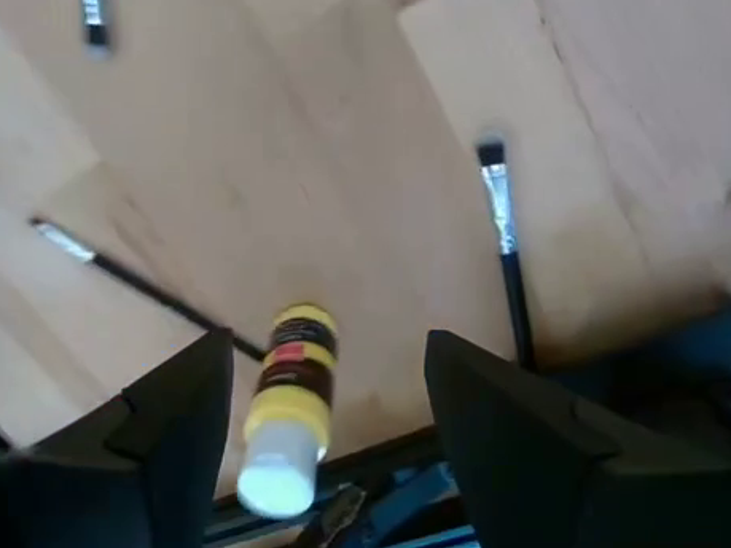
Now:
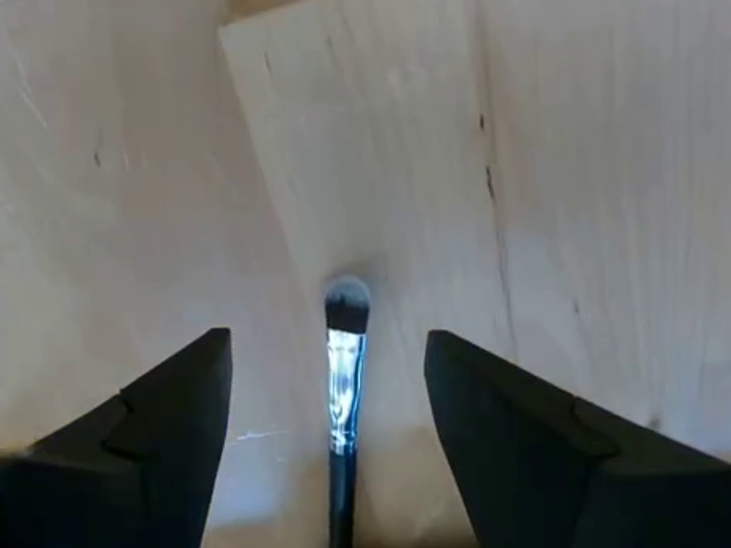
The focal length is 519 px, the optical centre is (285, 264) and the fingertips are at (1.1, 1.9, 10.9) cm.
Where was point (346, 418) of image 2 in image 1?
[506, 226]
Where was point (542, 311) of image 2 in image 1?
[612, 121]
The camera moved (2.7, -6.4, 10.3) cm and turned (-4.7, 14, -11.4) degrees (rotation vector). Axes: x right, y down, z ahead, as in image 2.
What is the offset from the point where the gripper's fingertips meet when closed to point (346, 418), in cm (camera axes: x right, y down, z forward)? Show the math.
Same point in image 1: (506, 226)
Lens distortion: small
Without the rotation = (506, 226) rotated by (4.7, -14, 11.4) degrees = (376, 217)
Parallax in y = 217 - 418 = -201 px
Pixels from centre = 217 - 264 = -47 px
Depth = (focal length * move down - pixels from centre * move ahead) / parallax = (519 * (-6.4) - (-47) * 10.3) / (-201) = (-3321.6 - (-484.1)) / (-201) = -2837.5 / (-201) = 14.1 cm
Right of the camera = (x - centre x) * depth / focal length = (346 - 285) * 14.1 / 519 = 1.7 cm
Down from the camera = (y - centre y) * depth / focal length = (418 - 264) * 14.1 / 519 = 4.2 cm
From the fingertips = (right, down, depth) - fingertips = (1.7, 4.2, 14.1) - (1.1, 1.9, 10.9) = (0.6, 2.3, 3.2) cm
Is that point where the fingertips would close? no
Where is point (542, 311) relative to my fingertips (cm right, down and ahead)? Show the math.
Same point in image 1: (612, 121)
Lens distortion: small
Without the rotation = (612, 121) rotated by (4.7, -14, 11.4) degrees = (483, 144)
Parallax in y = 144 - 311 = -167 px
Pixels from centre = 144 - 264 = -120 px
Depth = (focal length * move down - pixels from centre * move ahead) / parallax = (519 * (-6.4) - (-120) * 10.3) / (-167) = (-3321.6 - (-1236)) / (-167) = -2085.6 / (-167) = 12.5 cm
Right of the camera = (x - centre x) * depth / focal length = (542 - 285) * 12.5 / 519 = 6.2 cm
Down from the camera = (y - centre y) * depth / focal length = (311 - 264) * 12.5 / 519 = 1.1 cm
From the fingertips = (right, down, depth) - fingertips = (6.2, 1.1, 12.5) - (1.1, 1.9, 10.9) = (5.1, -0.8, 1.6) cm
Is that point where the fingertips would close? no
